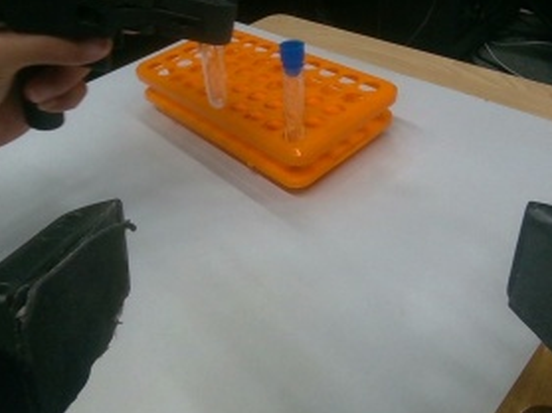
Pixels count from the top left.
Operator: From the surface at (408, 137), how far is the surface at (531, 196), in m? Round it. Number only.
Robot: 0.11
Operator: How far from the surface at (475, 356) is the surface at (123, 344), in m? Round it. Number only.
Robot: 0.20
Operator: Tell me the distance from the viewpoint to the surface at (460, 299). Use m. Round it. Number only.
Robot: 0.26
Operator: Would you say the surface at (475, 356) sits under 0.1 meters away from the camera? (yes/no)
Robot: no
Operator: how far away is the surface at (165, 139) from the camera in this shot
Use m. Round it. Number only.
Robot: 0.42
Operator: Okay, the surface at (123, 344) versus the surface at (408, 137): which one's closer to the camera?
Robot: surface at (123, 344)
